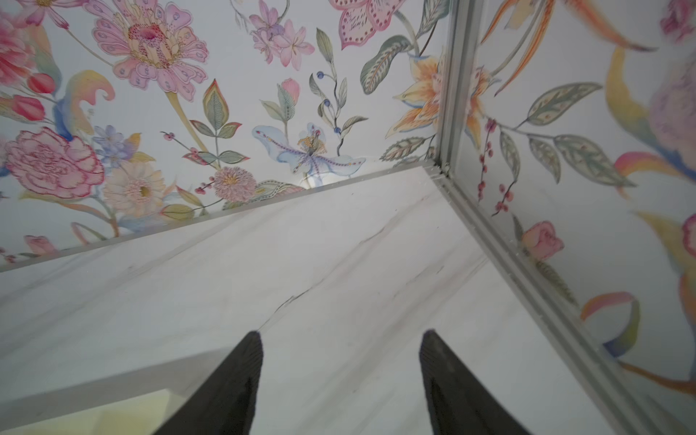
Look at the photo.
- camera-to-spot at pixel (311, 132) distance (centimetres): 49
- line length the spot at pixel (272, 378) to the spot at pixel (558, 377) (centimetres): 30
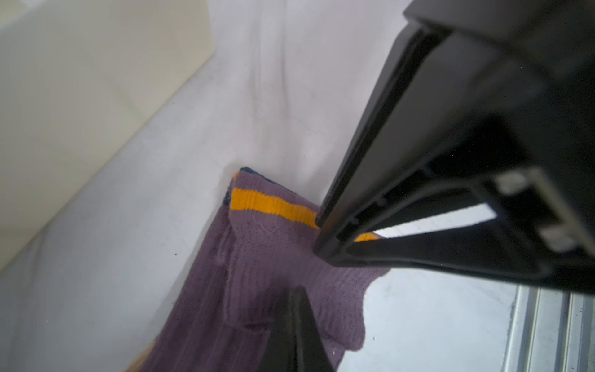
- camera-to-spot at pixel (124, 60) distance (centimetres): 10
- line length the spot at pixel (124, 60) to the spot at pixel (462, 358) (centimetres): 25
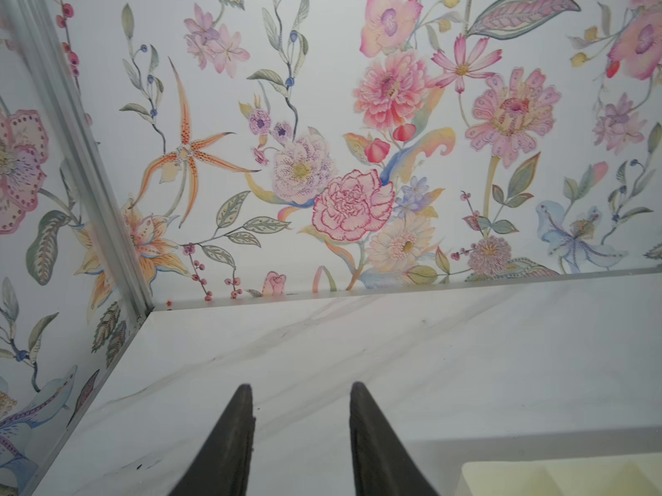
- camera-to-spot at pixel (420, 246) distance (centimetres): 59
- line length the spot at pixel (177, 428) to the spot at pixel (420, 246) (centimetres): 50
